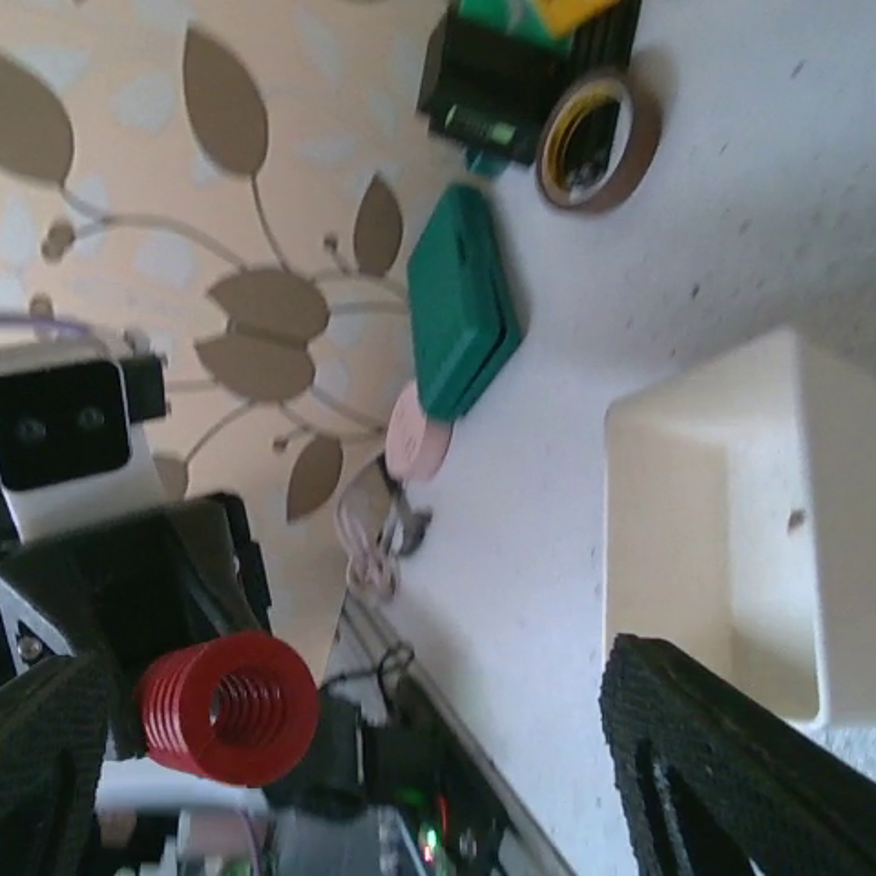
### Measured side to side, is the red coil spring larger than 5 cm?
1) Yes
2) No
2

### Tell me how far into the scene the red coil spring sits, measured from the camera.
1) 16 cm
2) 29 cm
1

